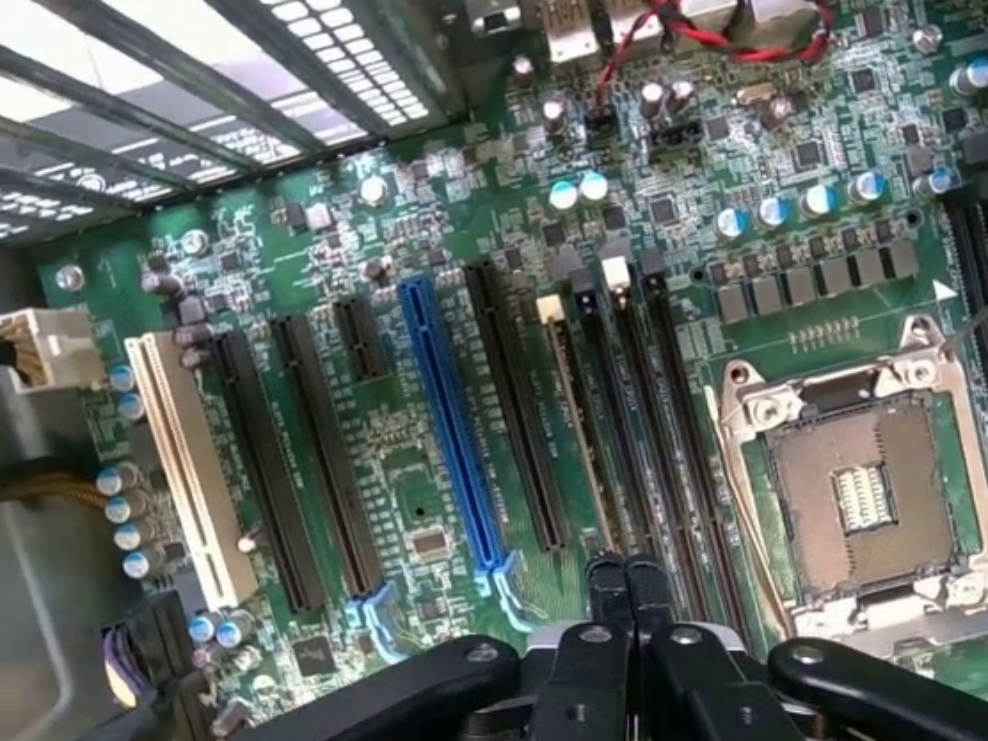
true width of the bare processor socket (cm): 7.8
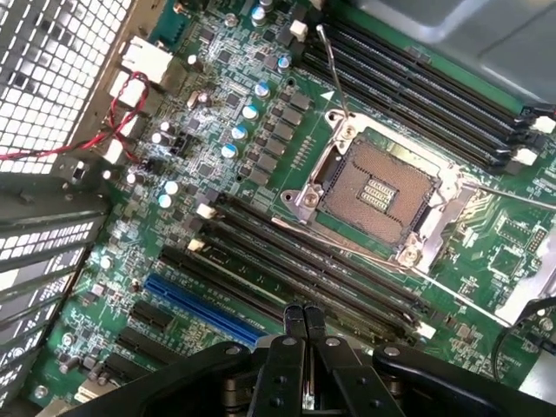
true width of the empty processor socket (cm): 5.8
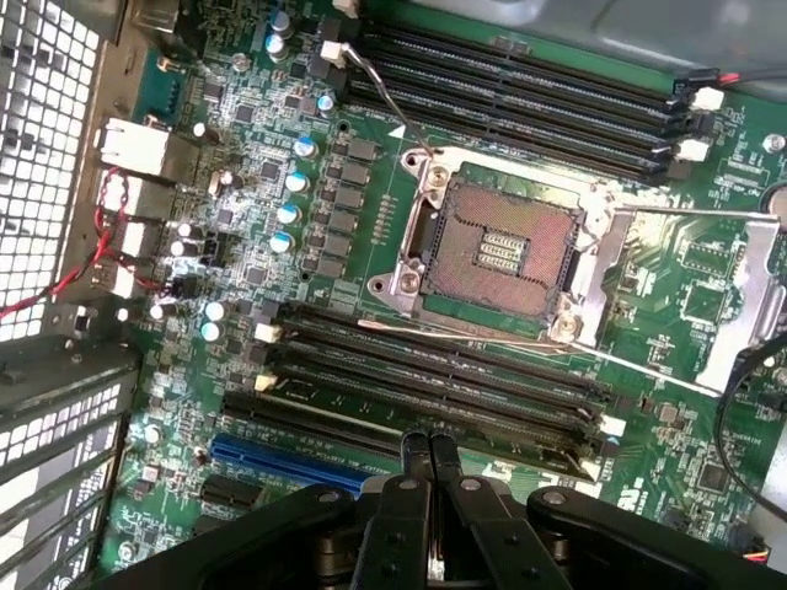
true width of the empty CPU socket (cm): 5.8
